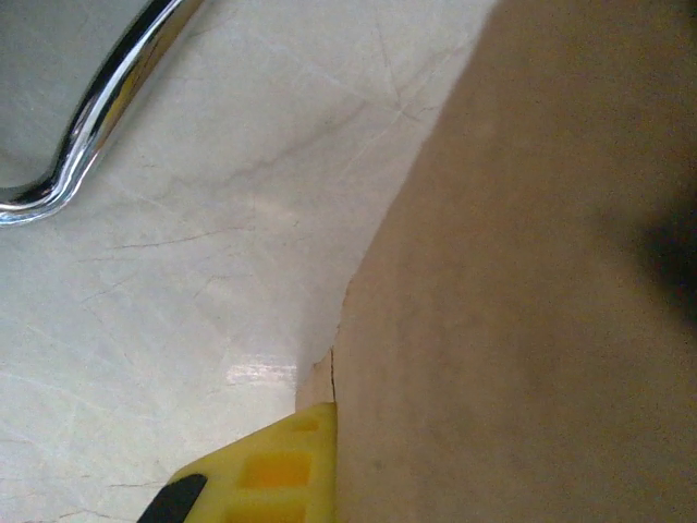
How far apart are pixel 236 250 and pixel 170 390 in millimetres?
59

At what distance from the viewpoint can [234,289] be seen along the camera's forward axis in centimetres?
14.0

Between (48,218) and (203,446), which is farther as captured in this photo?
(203,446)

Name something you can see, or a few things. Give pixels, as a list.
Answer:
- cardboard wall [523, 306]

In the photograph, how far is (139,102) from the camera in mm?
117

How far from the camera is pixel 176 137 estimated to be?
12.2 centimetres

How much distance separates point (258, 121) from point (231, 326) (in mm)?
67

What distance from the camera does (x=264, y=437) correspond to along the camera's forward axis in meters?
0.073

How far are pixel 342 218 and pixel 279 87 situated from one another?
43 millimetres

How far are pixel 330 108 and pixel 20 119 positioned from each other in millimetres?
85

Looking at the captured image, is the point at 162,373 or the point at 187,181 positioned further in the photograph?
the point at 162,373

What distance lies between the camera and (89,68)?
0.370 ft

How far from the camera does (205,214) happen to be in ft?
0.429

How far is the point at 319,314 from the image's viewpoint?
0.481ft

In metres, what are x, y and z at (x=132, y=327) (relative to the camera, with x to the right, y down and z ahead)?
(-0.070, 0.021, 0.141)

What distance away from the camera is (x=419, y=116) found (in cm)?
12.7

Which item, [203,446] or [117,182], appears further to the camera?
[203,446]

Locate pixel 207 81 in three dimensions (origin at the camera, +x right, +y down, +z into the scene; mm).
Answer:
(-37, -50, 118)
